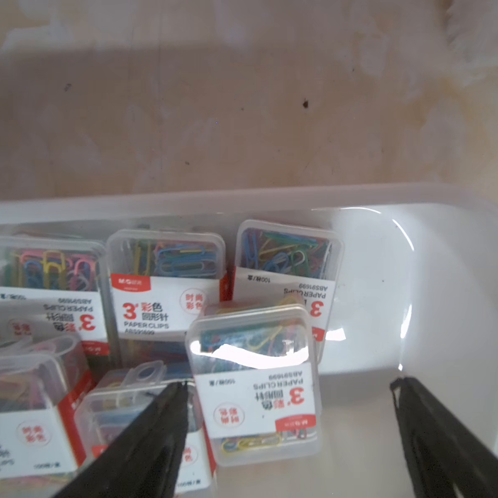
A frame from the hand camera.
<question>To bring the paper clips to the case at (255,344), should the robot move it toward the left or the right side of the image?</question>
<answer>right</answer>
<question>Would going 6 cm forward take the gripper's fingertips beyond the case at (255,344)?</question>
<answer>yes</answer>
